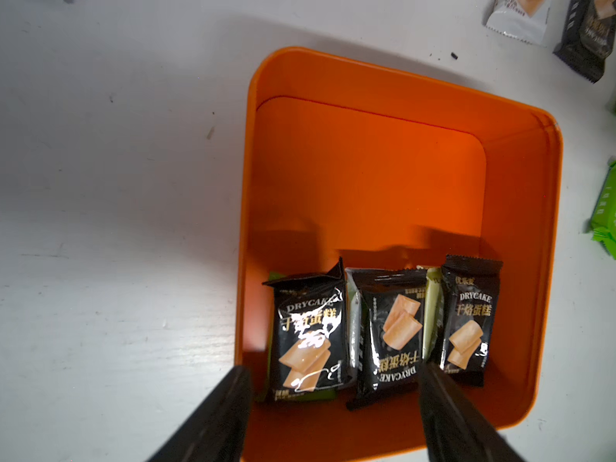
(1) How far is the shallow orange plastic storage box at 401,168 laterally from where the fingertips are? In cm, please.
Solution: 4.7 cm to the right.
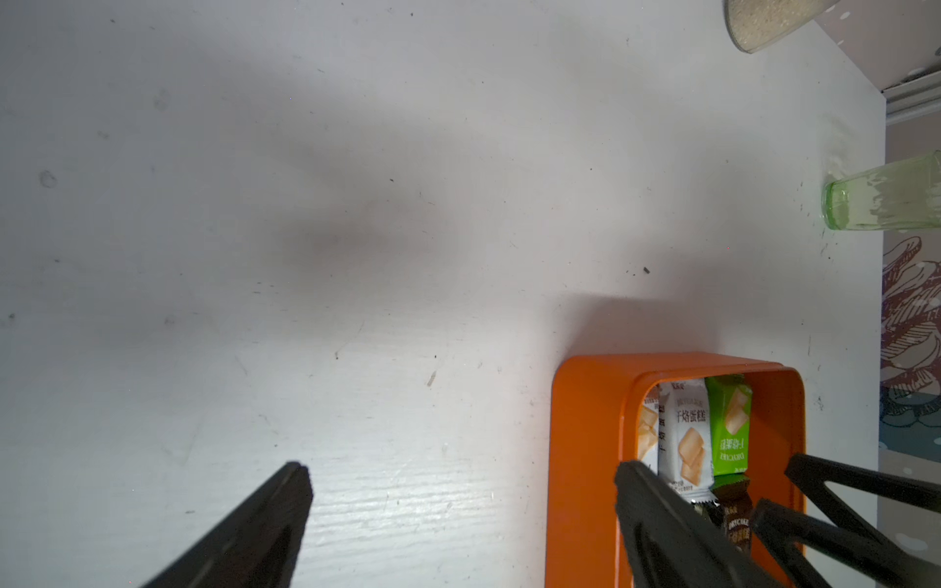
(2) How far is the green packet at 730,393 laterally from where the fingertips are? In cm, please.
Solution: 19.4 cm to the right.
